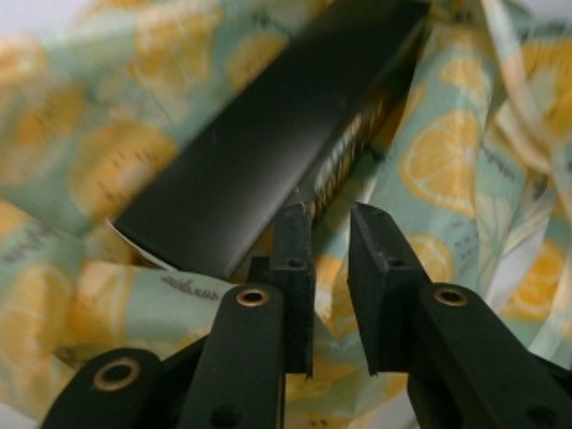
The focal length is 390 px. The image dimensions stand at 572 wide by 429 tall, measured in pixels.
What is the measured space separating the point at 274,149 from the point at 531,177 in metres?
0.118

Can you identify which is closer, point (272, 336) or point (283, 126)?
point (272, 336)

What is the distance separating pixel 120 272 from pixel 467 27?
197 millimetres

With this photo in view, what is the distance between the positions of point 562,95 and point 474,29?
5.5 cm

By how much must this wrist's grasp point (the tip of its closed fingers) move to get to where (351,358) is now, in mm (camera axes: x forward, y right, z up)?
(-17, 6, -28)

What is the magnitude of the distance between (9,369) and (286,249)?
0.258 ft

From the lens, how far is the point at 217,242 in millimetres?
130

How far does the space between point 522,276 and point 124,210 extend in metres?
0.169

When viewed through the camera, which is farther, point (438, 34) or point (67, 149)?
point (438, 34)

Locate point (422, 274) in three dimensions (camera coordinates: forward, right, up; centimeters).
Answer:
(7.5, 2.7, -1.2)

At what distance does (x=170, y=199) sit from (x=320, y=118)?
6.8cm

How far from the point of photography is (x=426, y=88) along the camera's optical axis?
0.585 ft

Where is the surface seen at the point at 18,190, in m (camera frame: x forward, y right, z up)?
(0.133, -0.092, 0.008)

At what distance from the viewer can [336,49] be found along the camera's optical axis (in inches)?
7.27

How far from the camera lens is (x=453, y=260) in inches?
4.75

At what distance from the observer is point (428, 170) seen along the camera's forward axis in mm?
146

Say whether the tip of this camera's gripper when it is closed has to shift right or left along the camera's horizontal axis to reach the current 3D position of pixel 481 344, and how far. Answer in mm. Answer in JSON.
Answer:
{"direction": "right", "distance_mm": 18}

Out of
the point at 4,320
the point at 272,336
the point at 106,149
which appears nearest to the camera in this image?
the point at 272,336

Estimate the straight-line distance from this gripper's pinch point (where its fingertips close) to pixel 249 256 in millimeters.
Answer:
29

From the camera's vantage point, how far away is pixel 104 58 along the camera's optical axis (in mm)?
146

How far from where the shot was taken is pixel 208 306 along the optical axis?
0.311ft

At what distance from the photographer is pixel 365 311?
87 mm

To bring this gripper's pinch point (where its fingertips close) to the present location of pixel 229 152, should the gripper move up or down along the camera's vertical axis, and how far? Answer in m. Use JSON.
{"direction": "up", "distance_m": 0.031}

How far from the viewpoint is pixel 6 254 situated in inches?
4.32

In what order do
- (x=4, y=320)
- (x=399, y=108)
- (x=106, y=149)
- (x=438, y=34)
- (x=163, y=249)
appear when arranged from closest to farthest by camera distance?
1. (x=4, y=320)
2. (x=163, y=249)
3. (x=106, y=149)
4. (x=438, y=34)
5. (x=399, y=108)

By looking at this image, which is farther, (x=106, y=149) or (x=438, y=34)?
(x=438, y=34)

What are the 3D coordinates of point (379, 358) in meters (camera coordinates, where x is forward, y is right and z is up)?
(0.079, 0.019, -0.030)
